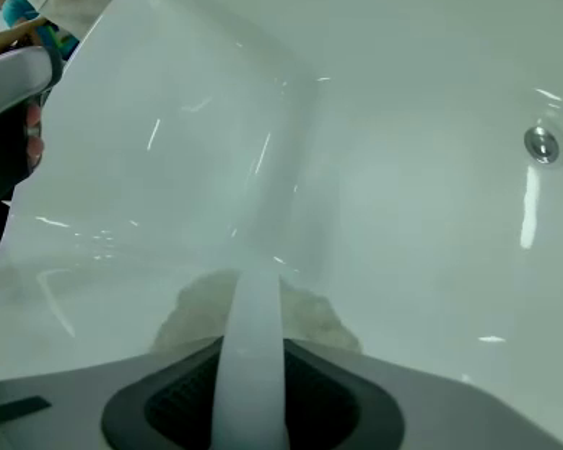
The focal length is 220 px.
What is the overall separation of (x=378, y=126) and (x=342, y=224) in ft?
0.651

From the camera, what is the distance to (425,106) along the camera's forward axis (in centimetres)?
33.8

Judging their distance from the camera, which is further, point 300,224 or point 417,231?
point 300,224

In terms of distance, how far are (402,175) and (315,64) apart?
0.295 m

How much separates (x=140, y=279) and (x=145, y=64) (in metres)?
0.423

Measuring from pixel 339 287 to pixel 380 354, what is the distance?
0.387 feet

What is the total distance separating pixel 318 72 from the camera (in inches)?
16.67

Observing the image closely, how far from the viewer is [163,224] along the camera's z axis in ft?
1.258

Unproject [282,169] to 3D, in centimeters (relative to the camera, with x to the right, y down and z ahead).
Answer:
(0.2, -11.5, 44.8)

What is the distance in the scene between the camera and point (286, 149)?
454 mm

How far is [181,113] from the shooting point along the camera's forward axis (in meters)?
0.379

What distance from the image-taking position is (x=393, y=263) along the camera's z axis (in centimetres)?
31.3

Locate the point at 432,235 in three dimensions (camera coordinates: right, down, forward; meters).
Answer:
(0.223, 0.015, 0.294)

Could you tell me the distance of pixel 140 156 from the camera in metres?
0.351

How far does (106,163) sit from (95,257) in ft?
0.579

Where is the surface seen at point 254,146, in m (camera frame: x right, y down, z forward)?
(-0.056, -0.170, 0.454)

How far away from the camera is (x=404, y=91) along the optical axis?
0.359 m

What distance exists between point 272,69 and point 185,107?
215 mm

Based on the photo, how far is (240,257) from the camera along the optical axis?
17.18 inches

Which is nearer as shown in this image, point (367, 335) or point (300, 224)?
point (367, 335)
